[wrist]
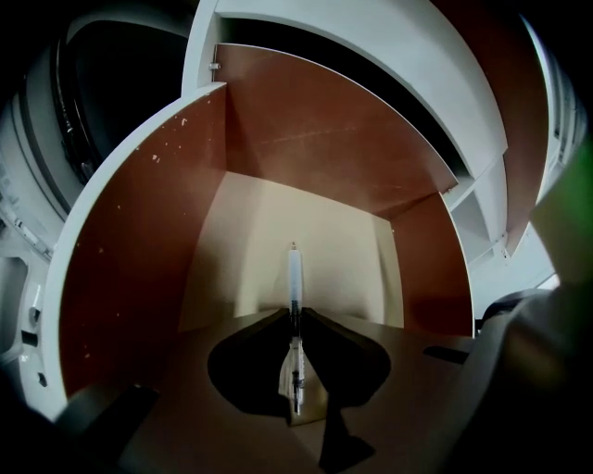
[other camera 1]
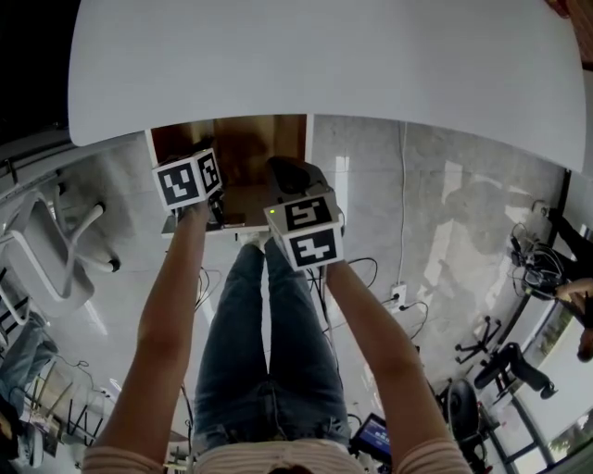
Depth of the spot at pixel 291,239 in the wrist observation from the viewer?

about 15.0 cm

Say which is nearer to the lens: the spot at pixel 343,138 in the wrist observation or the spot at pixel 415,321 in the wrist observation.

the spot at pixel 343,138 in the wrist observation

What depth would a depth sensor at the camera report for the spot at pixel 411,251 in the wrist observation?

about 17.7 cm

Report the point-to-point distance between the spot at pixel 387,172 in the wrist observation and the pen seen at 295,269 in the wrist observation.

about 15.0 cm

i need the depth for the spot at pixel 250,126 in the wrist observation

about 10.4 cm

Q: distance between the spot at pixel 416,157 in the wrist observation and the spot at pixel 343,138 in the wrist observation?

about 8.4 cm

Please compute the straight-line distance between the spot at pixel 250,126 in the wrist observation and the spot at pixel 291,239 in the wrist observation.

about 11.8 cm

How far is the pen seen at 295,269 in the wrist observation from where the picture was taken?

about 13.6 cm

